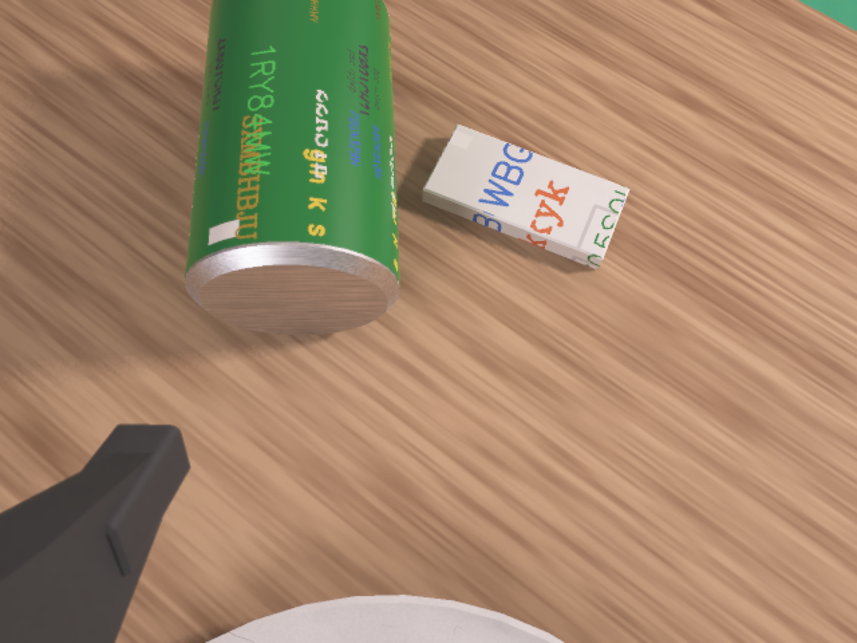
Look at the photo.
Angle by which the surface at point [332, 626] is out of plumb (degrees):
56 degrees
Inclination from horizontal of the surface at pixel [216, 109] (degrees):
39 degrees
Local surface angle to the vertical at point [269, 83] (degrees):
86 degrees
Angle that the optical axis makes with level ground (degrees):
69 degrees
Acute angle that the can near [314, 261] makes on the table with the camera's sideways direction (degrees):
87 degrees
